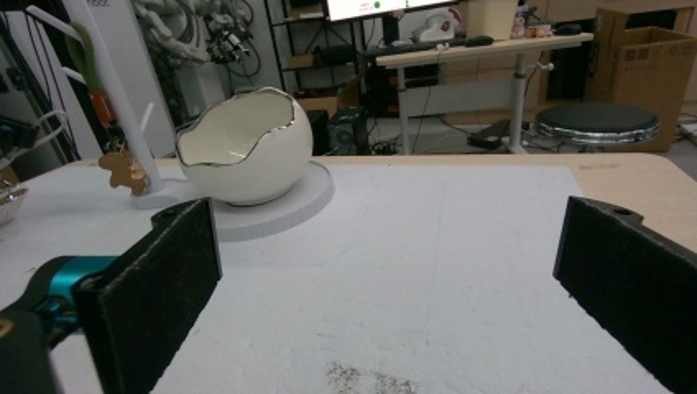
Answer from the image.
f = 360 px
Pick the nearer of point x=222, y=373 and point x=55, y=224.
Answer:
Point x=222, y=373
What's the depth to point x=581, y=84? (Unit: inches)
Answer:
89.5 inches
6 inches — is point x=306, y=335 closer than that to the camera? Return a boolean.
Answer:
False
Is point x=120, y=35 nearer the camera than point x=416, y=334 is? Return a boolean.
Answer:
False
